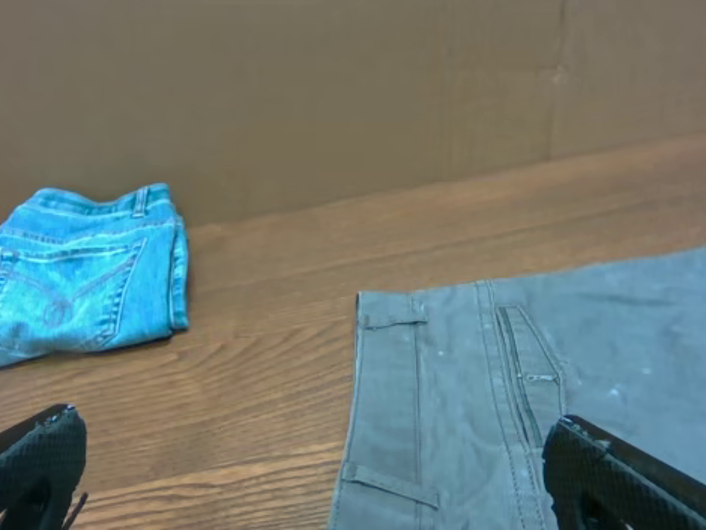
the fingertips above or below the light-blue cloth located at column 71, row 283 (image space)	below
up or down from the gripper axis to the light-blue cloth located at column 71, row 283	down
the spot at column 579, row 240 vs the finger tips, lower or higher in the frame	higher
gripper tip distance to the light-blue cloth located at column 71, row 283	425 millimetres
